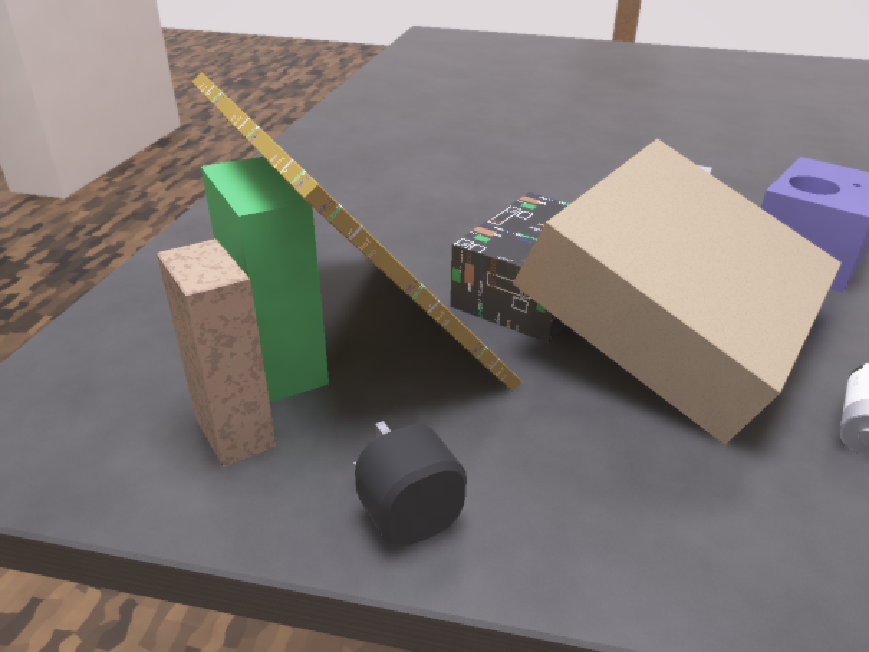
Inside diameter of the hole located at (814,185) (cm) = 3.5
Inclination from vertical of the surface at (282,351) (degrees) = 0
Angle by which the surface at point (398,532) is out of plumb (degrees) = 1
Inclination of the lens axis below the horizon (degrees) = 34
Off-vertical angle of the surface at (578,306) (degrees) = 0
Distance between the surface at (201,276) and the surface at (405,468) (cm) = 12.0
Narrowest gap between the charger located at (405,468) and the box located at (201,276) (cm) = 4.9
